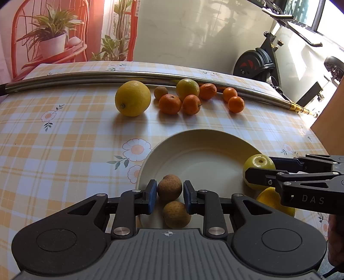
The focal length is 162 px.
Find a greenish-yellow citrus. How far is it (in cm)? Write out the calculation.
Position in the image: (187, 88)
Opposite edges: (175, 91), (198, 85)
Size in the image = √((198 - 175)² + (91 - 85)²) = 24 px
Real size ≈ 4.5 cm
Distance from the camera = focal length × real size / size in the image = 162 × 4.5 / 24 = 30.4 cm
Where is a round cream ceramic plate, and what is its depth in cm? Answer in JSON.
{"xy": [188, 137], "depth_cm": 21.4}
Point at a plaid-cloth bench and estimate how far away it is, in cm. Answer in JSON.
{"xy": [64, 133], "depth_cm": 20.5}
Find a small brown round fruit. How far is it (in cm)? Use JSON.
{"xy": [169, 187], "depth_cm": 14.5}
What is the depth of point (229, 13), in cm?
99.3
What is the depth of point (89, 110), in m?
0.247
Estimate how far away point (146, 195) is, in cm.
10.8
